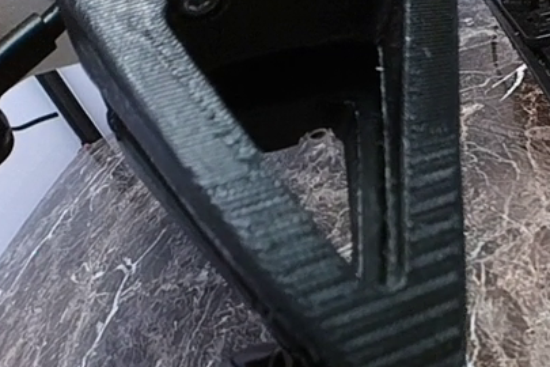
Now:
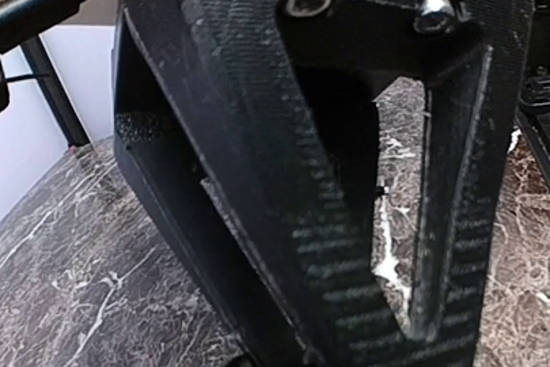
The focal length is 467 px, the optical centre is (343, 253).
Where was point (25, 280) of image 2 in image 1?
[45, 279]
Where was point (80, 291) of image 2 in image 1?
[97, 281]
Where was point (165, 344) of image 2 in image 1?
[177, 322]
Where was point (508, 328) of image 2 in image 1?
[525, 267]
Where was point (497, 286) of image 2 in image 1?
[511, 224]
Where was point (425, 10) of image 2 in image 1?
moved
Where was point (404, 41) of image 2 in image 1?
moved
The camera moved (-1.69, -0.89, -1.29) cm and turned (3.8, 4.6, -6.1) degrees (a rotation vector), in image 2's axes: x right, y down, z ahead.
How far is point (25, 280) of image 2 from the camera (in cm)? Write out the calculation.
Same point in image 1: (45, 279)
Lens distortion: too large to triangulate
Estimated depth ≈ 40.0 cm
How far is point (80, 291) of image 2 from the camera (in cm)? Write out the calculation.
Same point in image 1: (97, 281)
Lens distortion: too large to triangulate
Estimated depth ≈ 35.3 cm
